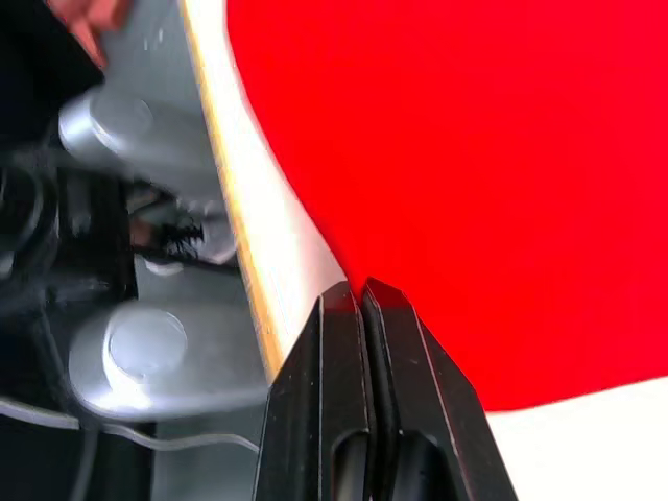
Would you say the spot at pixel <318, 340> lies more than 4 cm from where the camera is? yes
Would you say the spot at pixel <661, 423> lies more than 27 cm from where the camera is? no
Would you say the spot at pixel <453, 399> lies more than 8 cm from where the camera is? no
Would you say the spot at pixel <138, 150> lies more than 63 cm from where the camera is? no
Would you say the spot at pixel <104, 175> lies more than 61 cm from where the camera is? no
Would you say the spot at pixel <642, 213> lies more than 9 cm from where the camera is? yes
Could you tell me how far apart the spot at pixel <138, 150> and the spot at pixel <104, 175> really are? 5.1 cm
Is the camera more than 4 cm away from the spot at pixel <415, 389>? yes
